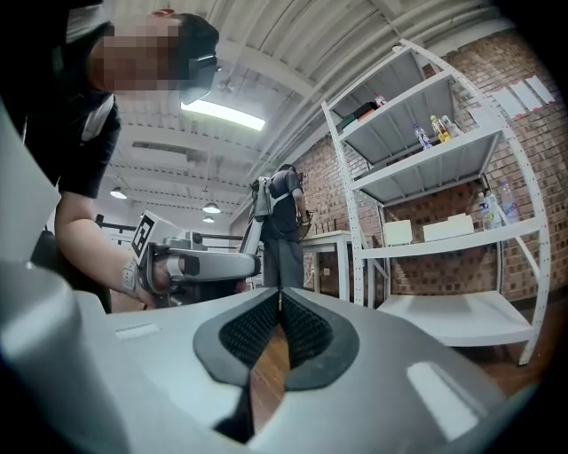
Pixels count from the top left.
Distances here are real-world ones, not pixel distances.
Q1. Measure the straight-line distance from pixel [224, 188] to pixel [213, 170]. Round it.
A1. about 0.8 m

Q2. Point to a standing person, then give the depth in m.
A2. [284, 221], 1.0 m

